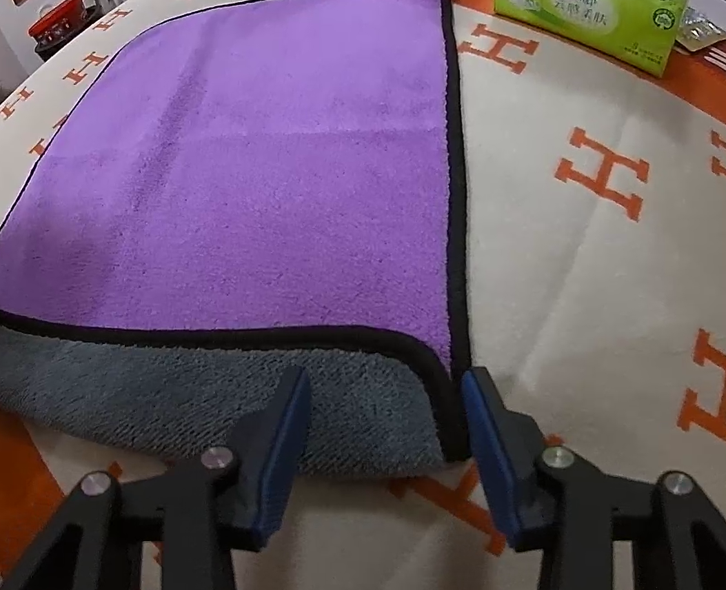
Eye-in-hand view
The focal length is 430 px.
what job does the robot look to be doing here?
It looks like it's folding or straightening out a cloth on a table.

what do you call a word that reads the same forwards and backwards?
It's called a palindrome.

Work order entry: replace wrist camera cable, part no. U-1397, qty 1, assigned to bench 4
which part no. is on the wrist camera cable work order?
The part number listed is U-1397.

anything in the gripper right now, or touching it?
The fingers are open around the near corner of the cloth, and it's not clear whether they're touching it.

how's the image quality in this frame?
Usable but a bit soft and grainy

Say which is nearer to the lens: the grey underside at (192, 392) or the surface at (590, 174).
the grey underside at (192, 392)

